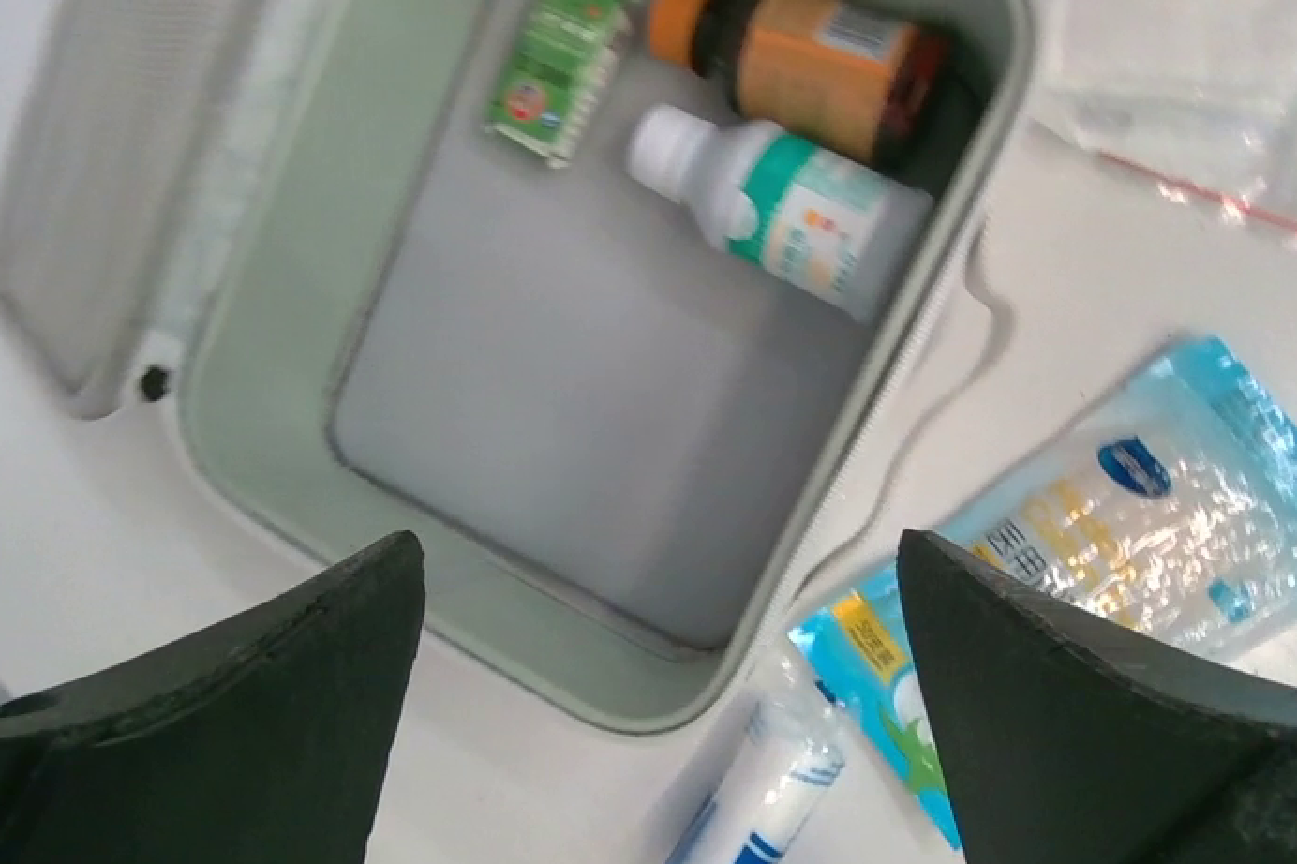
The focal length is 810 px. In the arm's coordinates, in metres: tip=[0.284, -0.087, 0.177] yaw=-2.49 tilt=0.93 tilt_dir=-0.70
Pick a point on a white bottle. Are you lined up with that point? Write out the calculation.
White bottle: pixel (790, 205)
Spot straight below the gripper: (786, 507)
Offset right in the picture ≈ 0.008 m
Offset up in the picture ≈ 0.097 m
Picture right, in the arm's axes = (cos(yaw), sin(yaw)) = (cos(-2.49), sin(-2.49)) = (-0.795, -0.606)
Picture up, in the arm's axes = (-sin(yaw), cos(yaw)) = (0.606, -0.795)
Move = offset right × picture right + offset up × picture up = 0.008 × (-0.795, -0.606) + 0.097 × (0.606, -0.795) = (0.052, -0.082) m
Goal = tip + move = (0.284, -0.087) + (0.052, -0.082) = (0.336, -0.169) m
Distance to move = √(0.052² + (-0.082)²) = 0.097 m
Lined up (within 0.02 m)? 0.097 ≥ 0.02, so no
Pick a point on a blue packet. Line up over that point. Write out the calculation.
Blue packet: pixel (1176, 516)
Spot straight below the gripper: (786, 507)
Offset right in the picture ≈ 0.128 m
Offset up in the picture ≈ -0.002 m
Picture right, in the arm's axes = (cos(yaw), sin(yaw)) = (cos(-2.49), sin(-2.49)) = (-0.795, -0.606)
Picture up, in the arm's axes = (-sin(yaw), cos(yaw)) = (0.606, -0.795)
Move = offset right × picture right + offset up × picture up = 0.128 × (-0.795, -0.606) + (-0.002) × (0.606, -0.795) = (-0.103, -0.076) m
Goal = tip + move = (0.284, -0.087) + (-0.103, -0.076) = (0.181, -0.163) m
Distance to move = √((-0.103)² + (-0.076)²) = 0.128 m
Lined up to begin with (within 0.02 m)? 0.128 ≥ 0.02, so no
